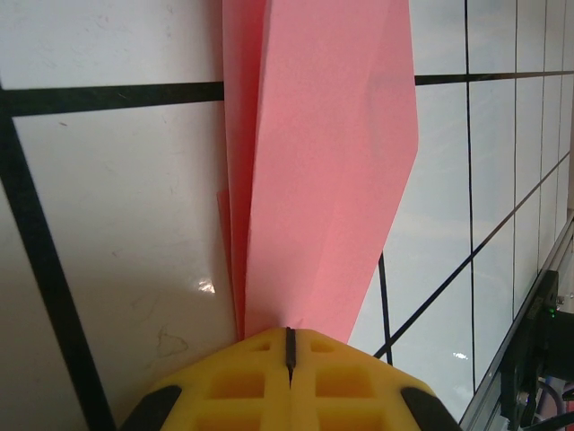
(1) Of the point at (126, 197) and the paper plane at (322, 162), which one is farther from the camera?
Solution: The paper plane at (322, 162)
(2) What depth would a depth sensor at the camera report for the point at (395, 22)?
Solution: About 123 mm
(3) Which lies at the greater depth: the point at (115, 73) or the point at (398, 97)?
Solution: The point at (398, 97)
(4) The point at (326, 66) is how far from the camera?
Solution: About 90 mm
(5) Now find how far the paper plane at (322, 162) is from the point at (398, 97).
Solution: About 54 mm
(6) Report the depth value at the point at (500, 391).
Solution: About 287 mm
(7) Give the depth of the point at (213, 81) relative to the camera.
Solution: About 77 mm
